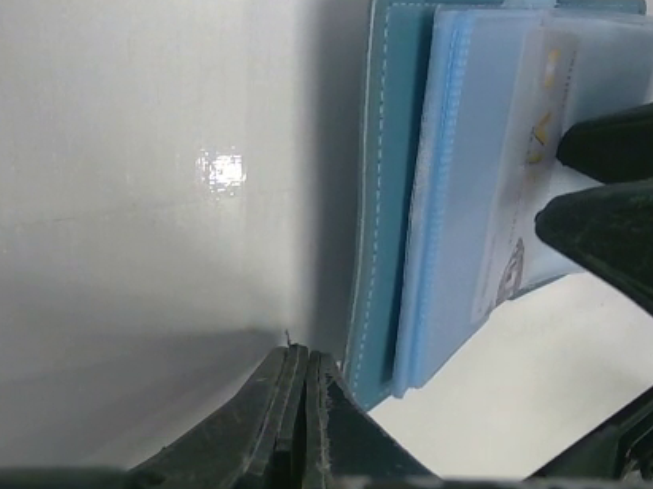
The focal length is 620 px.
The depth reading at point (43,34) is 10.0 centimetres.
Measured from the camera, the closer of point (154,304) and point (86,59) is point (86,59).
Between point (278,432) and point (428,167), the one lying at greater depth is point (428,167).
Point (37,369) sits 11.6 centimetres from the camera.
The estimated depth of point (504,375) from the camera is 25.2 centimetres.
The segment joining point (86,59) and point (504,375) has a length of 20.4 centimetres.
